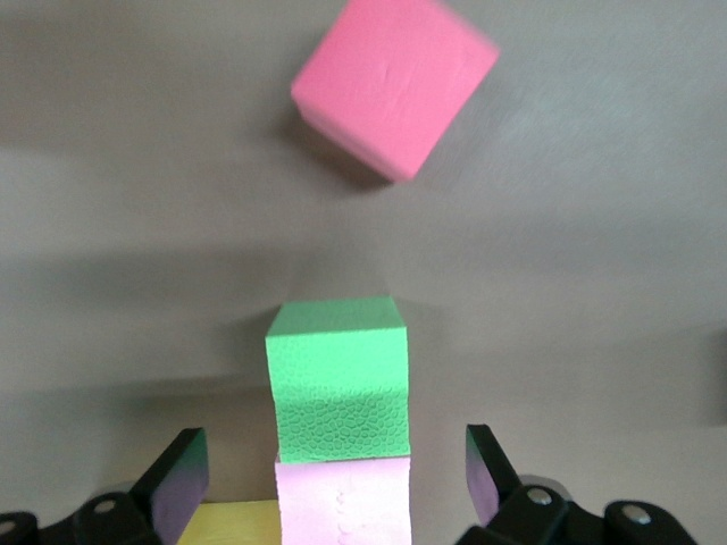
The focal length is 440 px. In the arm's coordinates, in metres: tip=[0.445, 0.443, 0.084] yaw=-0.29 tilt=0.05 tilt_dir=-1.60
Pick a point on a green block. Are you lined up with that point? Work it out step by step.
Green block: at (336, 352)
Spot straight below the gripper: (339, 402)
Offset right in the picture ≈ -0.001 m
Offset up in the picture ≈ 0.023 m
Picture right, in the arm's axes = (cos(yaw), sin(yaw)) = (cos(-0.29), sin(-0.29)) = (0.958, -0.286)
Picture up, in the arm's axes = (-sin(yaw), cos(yaw)) = (0.286, 0.958)
Move = offset right × picture right + offset up × picture up = -0.001 × (0.958, -0.286) + 0.023 × (0.286, 0.958) = (0.006, 0.022) m
Goal = tip + move = (0.445, 0.443) + (0.006, 0.022) = (0.451, 0.465) m
Length of the move = √(0.006² + 0.022²) = 0.023 m
Lined up (within 0.02 m)? 0.023 ≥ 0.02, so no
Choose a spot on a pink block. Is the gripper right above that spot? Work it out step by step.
Pink block: at (387, 80)
Spot straight below the gripper: (339, 402)
Offset right in the picture ≈ 0.022 m
Offset up in the picture ≈ 0.131 m
Picture right, in the arm's axes = (cos(yaw), sin(yaw)) = (cos(-0.29), sin(-0.29)) = (0.958, -0.286)
Picture up, in the arm's axes = (-sin(yaw), cos(yaw)) = (0.286, 0.958)
Move = offset right × picture right + offset up × picture up = 0.022 × (0.958, -0.286) + 0.131 × (0.286, 0.958) = (0.059, 0.119) m
Goal = tip + move = (0.445, 0.443) + (0.059, 0.119) = (0.504, 0.562) m
Length of the move = √(0.059² + 0.119²) = 0.133 m
Lined up (within 0.02 m)? 0.133 ≥ 0.02, so no
